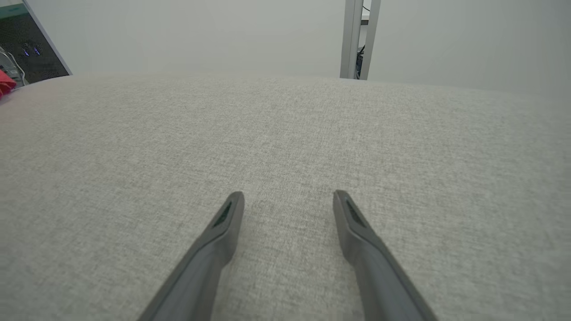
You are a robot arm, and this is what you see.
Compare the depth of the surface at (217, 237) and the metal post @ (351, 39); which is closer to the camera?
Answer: surface at (217, 237)
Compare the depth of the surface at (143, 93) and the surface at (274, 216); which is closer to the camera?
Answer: surface at (274, 216)
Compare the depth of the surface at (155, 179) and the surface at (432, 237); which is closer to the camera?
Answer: surface at (432, 237)
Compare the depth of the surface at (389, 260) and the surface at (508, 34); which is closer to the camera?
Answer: surface at (389, 260)
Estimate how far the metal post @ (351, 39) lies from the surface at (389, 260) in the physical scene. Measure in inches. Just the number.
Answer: 21.4
